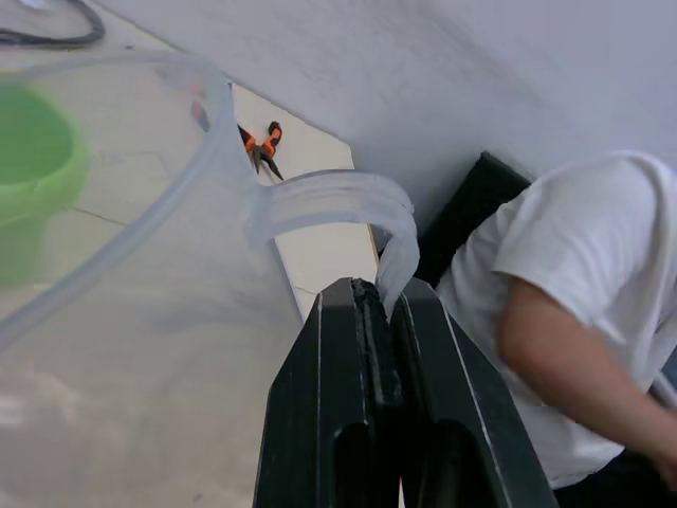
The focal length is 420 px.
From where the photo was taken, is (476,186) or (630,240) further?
(476,186)

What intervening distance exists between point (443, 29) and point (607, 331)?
0.468m

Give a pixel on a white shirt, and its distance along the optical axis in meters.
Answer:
(571,307), 0.480 meters

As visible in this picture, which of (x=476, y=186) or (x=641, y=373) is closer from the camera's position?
(x=641, y=373)

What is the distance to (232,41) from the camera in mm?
545

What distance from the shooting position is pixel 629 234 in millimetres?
512

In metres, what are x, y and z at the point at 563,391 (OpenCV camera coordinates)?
(0.257, 0.157, 0.472)

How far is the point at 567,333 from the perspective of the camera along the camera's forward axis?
0.474 meters

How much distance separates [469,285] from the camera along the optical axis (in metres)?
0.621

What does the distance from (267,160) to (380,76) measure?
0.801 ft

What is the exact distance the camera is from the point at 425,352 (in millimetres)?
63

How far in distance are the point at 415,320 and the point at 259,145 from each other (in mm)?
479

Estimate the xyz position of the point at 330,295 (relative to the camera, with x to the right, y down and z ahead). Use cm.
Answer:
(-0.1, 0.8, 7.8)

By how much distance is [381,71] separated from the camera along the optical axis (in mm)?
599

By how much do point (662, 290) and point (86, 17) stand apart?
2.498 ft

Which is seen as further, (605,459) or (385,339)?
(605,459)

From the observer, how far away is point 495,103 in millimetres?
685

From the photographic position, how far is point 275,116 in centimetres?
59.7
